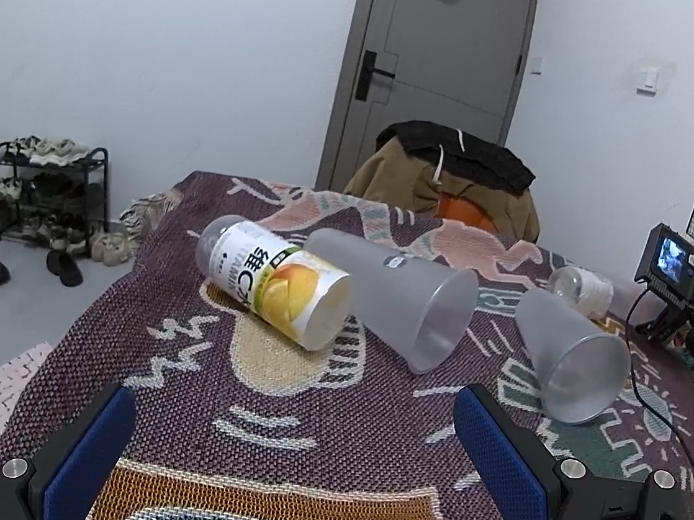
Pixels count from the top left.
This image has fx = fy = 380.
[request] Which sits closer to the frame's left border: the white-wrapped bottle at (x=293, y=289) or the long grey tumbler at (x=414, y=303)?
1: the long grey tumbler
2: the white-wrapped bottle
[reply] 2
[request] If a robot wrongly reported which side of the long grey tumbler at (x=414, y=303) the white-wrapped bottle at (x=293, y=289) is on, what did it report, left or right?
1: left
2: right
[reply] 2
